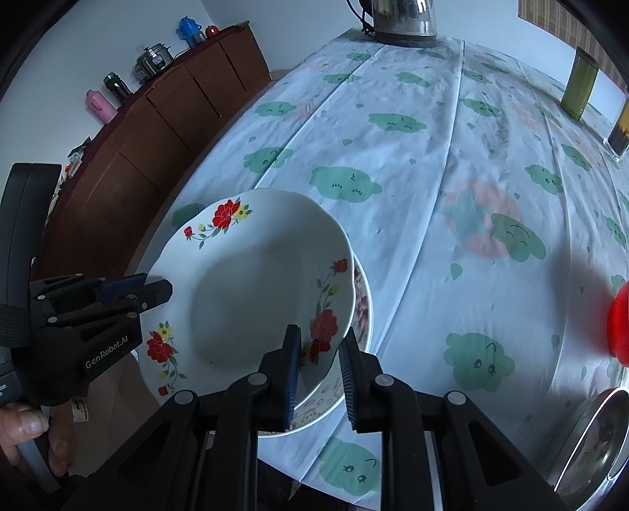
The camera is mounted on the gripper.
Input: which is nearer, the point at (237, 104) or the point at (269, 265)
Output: point at (269, 265)
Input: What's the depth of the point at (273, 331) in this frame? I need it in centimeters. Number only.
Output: 15.1
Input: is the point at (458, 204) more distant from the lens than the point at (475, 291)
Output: yes
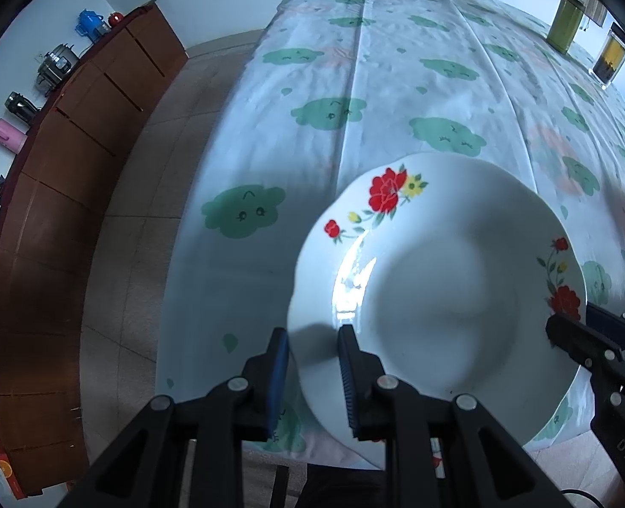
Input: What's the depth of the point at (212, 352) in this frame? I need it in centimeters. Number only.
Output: 17.0
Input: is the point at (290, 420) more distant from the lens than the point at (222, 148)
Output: no
